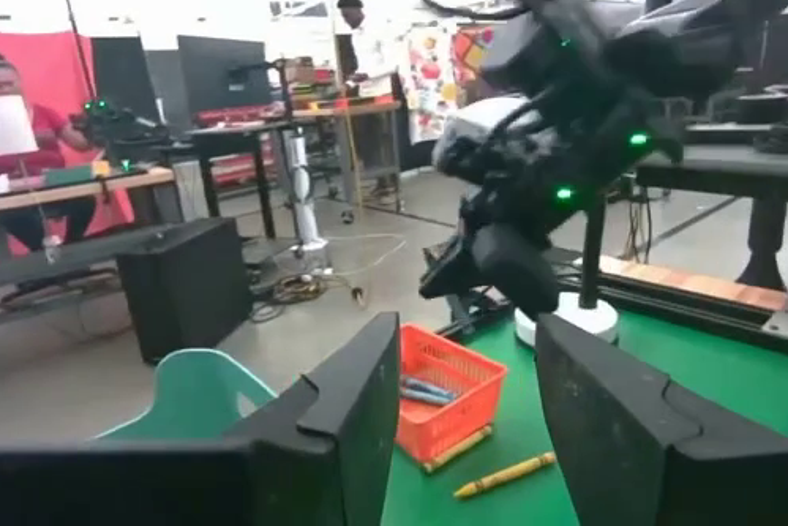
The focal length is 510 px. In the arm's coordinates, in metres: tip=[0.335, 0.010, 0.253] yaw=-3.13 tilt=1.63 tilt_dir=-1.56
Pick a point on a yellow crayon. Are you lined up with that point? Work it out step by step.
Yellow crayon: pixel (510, 473)
Spot straight below the gripper: below the picture
Gap right in the picture ≈ 0.054 m
Gap up in the picture ≈ 0.246 m
Picture right, in the arm's axes = (cos(yaw), sin(yaw)) = (cos(-3.13), sin(-3.13)) = (-1.000, -0.012)
Picture up, in the arm's axes = (-sin(yaw), cos(yaw)) = (0.012, -1.000)
Move = gap right × picture right + gap up × picture up = 0.054 × (-1.000, -0.012) + 0.246 × (0.012, -1.000) = (-0.051, -0.247) m
Target = tip + move = (0.335, 0.010) + (-0.051, -0.247) = (0.284, -0.237) m
Distance to move = √((-0.051)² + (-0.247)²) = 0.252 m
Lined up (within 0.02 m)? 0.252 ≥ 0.02, so no
